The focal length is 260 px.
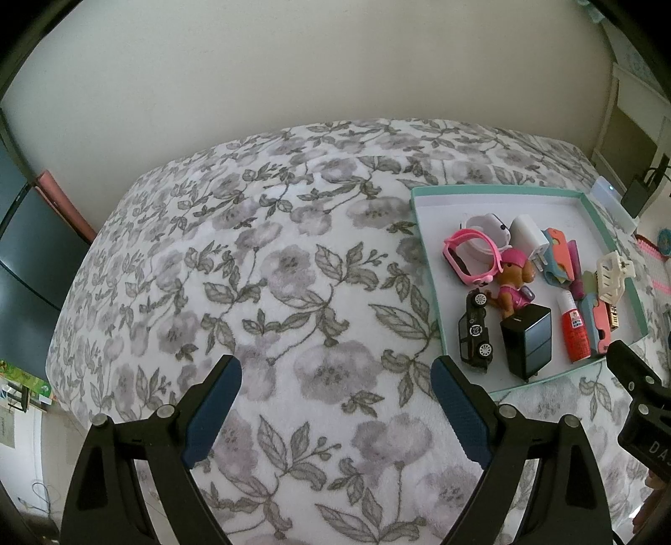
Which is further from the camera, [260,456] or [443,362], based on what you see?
[260,456]

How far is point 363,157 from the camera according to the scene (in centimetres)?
35.1

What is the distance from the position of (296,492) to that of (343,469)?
49 millimetres

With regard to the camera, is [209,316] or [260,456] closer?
[260,456]

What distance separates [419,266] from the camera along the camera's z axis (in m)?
0.26

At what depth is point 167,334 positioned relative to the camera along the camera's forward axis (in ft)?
0.93

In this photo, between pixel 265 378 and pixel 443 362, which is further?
pixel 265 378

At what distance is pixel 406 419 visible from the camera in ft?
0.64

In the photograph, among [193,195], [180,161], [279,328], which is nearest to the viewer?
[279,328]

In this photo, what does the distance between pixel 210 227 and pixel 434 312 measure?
33.0 centimetres

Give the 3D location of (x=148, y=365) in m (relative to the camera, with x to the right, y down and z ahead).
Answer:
(-0.247, 0.102, 0.267)

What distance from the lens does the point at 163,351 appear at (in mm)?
273

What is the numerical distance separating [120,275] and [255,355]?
378 millimetres

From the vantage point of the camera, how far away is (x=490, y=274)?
0.21m

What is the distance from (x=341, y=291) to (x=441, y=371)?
0.18 m

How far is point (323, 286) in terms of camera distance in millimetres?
274

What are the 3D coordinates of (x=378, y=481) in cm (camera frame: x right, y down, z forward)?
(3.7, 16.1, 17.0)

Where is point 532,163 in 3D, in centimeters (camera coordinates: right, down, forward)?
(34.7, -22.0, 31.3)

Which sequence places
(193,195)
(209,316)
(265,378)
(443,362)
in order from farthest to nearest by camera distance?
(193,195) → (209,316) → (265,378) → (443,362)

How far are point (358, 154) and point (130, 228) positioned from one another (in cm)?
53.5

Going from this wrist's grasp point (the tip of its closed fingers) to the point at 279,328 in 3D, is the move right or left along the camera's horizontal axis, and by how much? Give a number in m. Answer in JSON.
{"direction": "left", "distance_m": 0.056}

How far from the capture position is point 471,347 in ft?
0.60

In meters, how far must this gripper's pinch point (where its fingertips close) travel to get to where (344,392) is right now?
0.10

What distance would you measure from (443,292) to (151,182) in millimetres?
782

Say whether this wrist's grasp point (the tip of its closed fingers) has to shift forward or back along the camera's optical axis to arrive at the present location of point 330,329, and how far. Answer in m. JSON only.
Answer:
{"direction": "forward", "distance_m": 0.119}

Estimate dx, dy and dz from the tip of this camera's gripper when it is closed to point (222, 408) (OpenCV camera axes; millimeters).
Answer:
(-42, 10, -48)

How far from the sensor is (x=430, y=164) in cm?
32.8
